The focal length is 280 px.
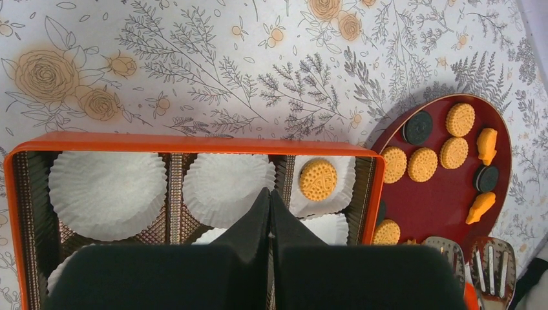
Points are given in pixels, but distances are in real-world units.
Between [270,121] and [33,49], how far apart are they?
0.677ft

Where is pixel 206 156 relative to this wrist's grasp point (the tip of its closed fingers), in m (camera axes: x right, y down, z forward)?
(-0.065, -0.020, 0.122)

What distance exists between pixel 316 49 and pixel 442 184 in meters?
0.293

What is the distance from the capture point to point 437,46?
361mm

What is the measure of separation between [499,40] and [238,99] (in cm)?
40.0

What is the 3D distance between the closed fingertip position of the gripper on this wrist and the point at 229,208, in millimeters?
156

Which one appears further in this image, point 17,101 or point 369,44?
point 369,44

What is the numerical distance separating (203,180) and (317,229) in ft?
0.476

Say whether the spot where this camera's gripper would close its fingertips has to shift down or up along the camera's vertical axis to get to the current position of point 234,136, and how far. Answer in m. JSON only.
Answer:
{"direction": "up", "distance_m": 0.041}

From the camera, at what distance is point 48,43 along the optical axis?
0.708 ft

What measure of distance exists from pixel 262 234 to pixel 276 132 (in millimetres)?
224

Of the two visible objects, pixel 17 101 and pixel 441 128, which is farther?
pixel 441 128

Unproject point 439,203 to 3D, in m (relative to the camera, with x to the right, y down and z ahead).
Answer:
(0.256, 0.072, 0.432)

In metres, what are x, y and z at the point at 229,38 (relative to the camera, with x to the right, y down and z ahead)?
(-0.044, -0.114, 0.264)

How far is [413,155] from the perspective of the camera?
1.240 feet

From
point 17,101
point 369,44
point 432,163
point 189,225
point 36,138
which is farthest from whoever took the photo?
point 432,163

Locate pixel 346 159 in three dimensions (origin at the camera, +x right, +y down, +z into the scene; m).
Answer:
(0.085, 0.001, 0.331)

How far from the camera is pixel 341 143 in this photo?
335mm

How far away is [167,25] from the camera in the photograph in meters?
0.242

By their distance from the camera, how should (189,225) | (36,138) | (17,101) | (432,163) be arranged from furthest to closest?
(432,163) → (189,225) → (17,101) → (36,138)

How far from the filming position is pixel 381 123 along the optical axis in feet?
1.170

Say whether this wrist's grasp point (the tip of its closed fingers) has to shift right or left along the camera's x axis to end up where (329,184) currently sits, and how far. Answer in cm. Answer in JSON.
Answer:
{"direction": "right", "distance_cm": 6.6}

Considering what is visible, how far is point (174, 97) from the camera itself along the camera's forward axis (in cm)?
25.9

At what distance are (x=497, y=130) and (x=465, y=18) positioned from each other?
0.177m

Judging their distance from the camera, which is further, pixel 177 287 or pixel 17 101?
pixel 17 101

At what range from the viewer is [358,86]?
13.02 inches

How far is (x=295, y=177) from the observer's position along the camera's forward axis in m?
0.320
